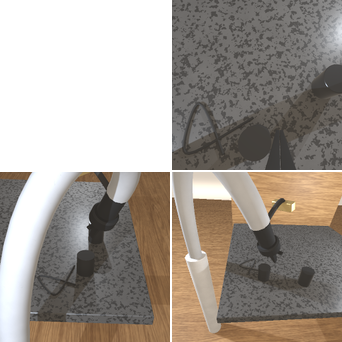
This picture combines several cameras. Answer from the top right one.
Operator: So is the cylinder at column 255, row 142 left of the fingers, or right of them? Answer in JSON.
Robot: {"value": "left"}
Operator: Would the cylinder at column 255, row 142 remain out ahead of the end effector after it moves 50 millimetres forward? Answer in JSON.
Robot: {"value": false}
